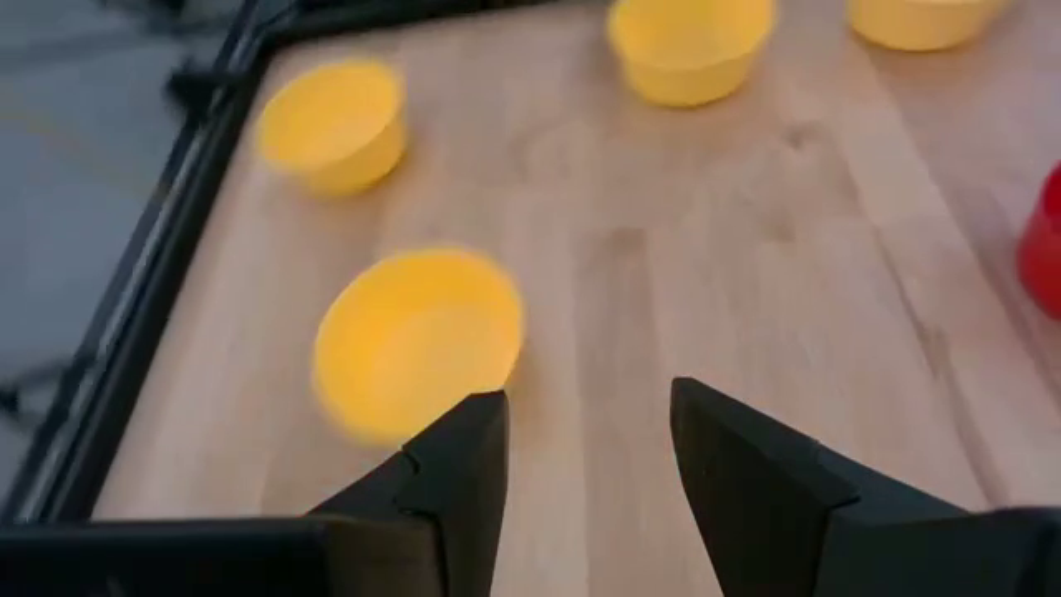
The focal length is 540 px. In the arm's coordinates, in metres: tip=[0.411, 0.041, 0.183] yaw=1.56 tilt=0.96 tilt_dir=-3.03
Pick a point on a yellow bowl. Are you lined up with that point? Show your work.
Yellow bowl: pixel (415, 339)
Spot straight below the gripper: (623, 553)
Gap right in the picture ≈ -0.115 m
Gap up in the picture ≈ 0.123 m
Picture right, in the arm's axes = (cos(yaw), sin(yaw)) = (cos(1.56), sin(1.56)) = (0.011, 1.000)
Picture up, in the arm's axes = (-sin(yaw), cos(yaw)) = (-1.000, 0.011)
Move = gap right · picture right + gap up · picture up = -0.115 · (0.011, 1.000) + 0.123 · (-1.000, 0.011) = (-0.124, -0.114) m
Goal = tip + move = (0.411, 0.041) + (-0.124, -0.114) = (0.287, -0.073) m
Distance to move = √((-0.124)² + (-0.114)²) = 0.168 m
Lined up (within 0.02 m)? 0.168 ≥ 0.02, so no
